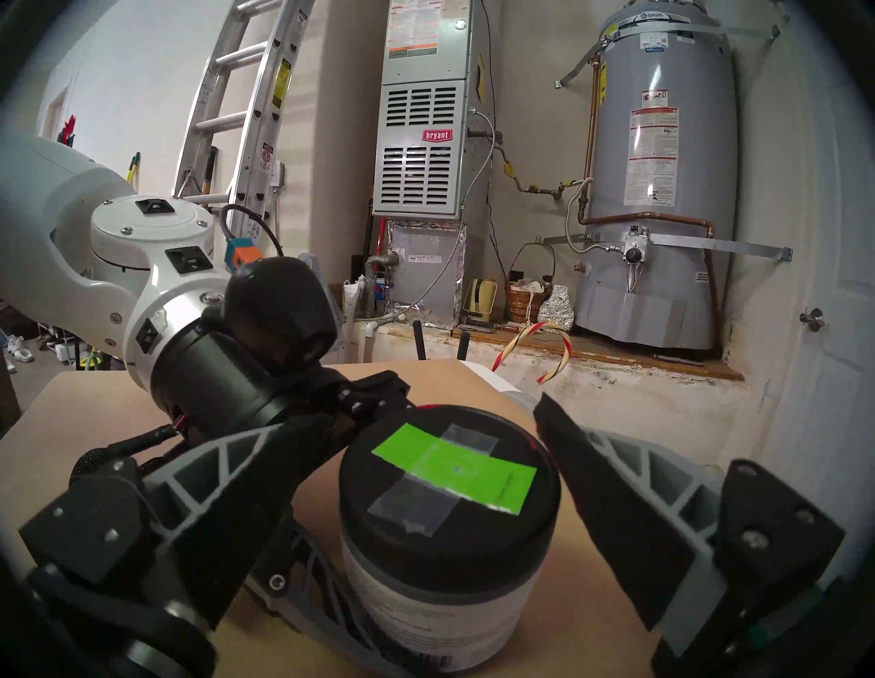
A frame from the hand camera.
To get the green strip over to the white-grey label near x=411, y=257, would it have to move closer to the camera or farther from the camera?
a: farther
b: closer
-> a: farther
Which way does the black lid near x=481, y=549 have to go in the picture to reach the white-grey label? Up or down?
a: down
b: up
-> b: up
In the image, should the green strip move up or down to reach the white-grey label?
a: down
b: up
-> b: up
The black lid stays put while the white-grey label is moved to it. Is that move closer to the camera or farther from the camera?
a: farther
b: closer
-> b: closer
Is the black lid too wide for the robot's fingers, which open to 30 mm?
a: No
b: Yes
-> b: Yes
